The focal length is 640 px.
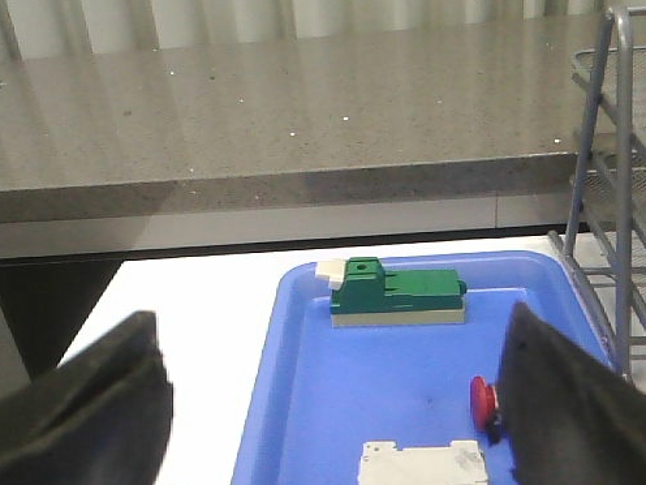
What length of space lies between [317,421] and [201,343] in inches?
6.10

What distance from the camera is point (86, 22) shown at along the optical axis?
123.2 cm

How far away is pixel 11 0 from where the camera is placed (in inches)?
48.02

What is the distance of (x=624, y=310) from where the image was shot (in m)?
0.46

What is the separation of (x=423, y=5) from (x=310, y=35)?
0.731 feet

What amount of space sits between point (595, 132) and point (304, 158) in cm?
30.1

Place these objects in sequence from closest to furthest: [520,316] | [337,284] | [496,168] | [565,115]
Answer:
[520,316], [337,284], [496,168], [565,115]

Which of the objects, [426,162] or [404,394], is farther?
[426,162]

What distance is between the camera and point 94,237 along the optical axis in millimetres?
733

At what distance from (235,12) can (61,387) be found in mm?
1220

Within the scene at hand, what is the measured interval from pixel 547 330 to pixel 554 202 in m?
0.61

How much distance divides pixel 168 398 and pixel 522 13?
1226mm

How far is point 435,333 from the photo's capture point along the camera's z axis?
0.56m

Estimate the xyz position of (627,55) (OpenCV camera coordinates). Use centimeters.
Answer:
(19.5, -12.0, 40.2)

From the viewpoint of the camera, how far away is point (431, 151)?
0.67 meters

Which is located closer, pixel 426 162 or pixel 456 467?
pixel 456 467

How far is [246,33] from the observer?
1.22 meters

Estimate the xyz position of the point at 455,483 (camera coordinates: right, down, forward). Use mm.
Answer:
(78, 141, 384)

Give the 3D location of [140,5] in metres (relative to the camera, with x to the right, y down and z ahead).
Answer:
(-0.355, -0.459, 1.237)

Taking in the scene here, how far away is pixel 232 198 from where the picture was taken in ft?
2.27

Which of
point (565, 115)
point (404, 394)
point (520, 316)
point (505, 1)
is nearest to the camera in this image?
point (520, 316)

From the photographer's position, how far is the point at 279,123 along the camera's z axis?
80.7 centimetres

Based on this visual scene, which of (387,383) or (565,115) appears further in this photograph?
(565,115)
